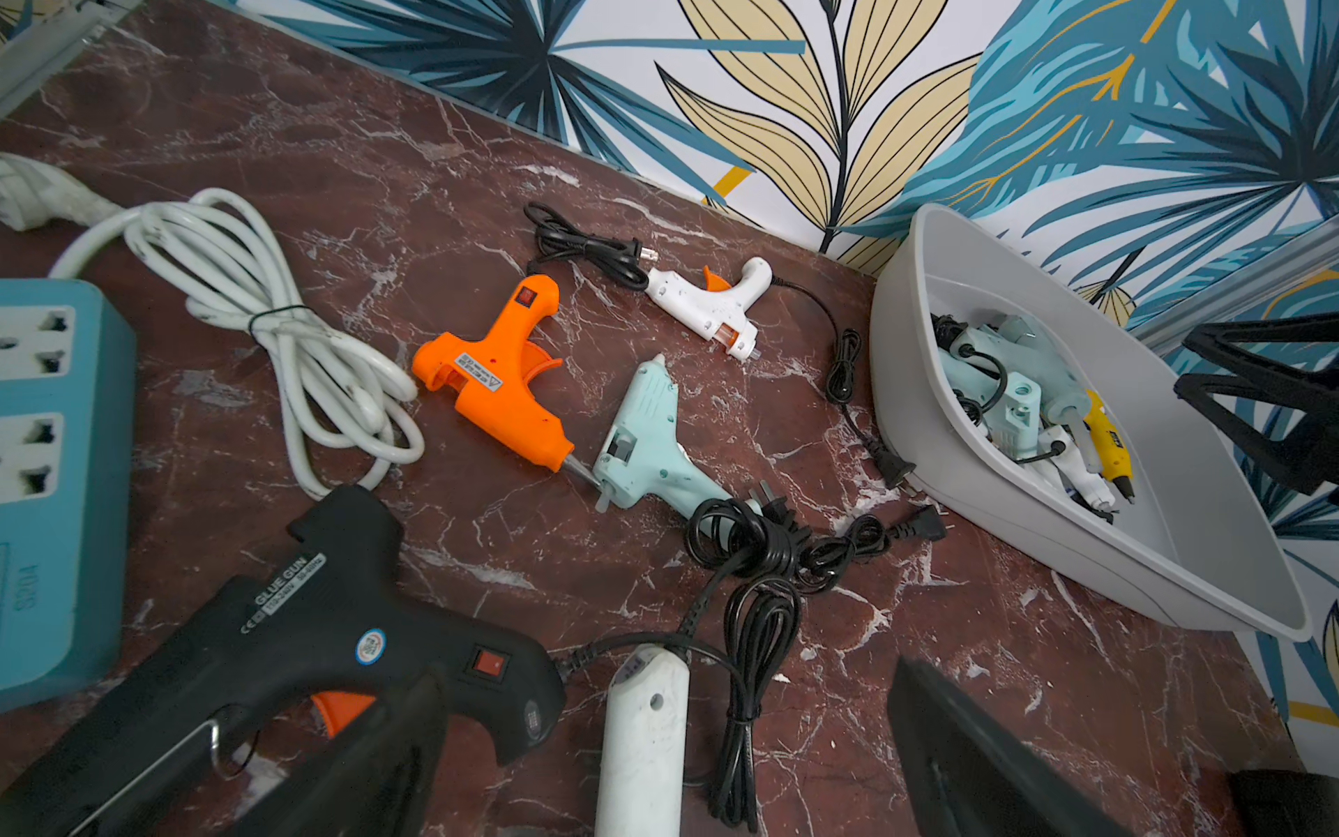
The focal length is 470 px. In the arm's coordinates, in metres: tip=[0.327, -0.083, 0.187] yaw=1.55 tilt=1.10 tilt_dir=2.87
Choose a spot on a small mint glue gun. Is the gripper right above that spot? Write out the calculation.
Small mint glue gun: at (644, 463)
Going straight down, the gripper lands at: (536, 710)
Gap right in the image ≈ 0.053 m
Gap up in the image ≈ 0.126 m
Image right, in the arm's axes = (cos(yaw), sin(yaw)) = (cos(1.55), sin(1.55)) = (0.021, 1.000)
Image up, in the arm's axes = (-sin(yaw), cos(yaw)) = (-1.000, 0.021)
Move = gap right × image right + gap up × image up = 0.053 × (0.021, 1.000) + 0.126 × (-1.000, 0.021) = (-0.125, 0.056) m
New position = tip + move = (0.327, -0.083) + (-0.125, 0.056) = (0.202, -0.027) m
Distance to move = √((-0.125)² + 0.056²) = 0.137 m
Lined up (within 0.02 m)? 0.137 ≥ 0.02, so no
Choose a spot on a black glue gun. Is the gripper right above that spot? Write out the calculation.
Black glue gun: at (323, 629)
Going straight down, the gripper lands at: (536, 710)
Gap right in the image ≈ -0.083 m
Gap up in the image ≈ 0.025 m
Image right, in the arm's axes = (cos(yaw), sin(yaw)) = (cos(1.55), sin(1.55)) = (0.021, 1.000)
Image up, in the arm's axes = (-sin(yaw), cos(yaw)) = (-1.000, 0.021)
Move = gap right × image right + gap up × image up = -0.083 × (0.021, 1.000) + 0.025 × (-1.000, 0.021) = (-0.027, -0.082) m
New position = tip + move = (0.327, -0.083) + (-0.027, -0.082) = (0.300, -0.165) m
Distance to move = √((-0.027)² + (-0.082)²) = 0.086 m
Lined up (within 0.02 m)? 0.086 ≥ 0.02, so no
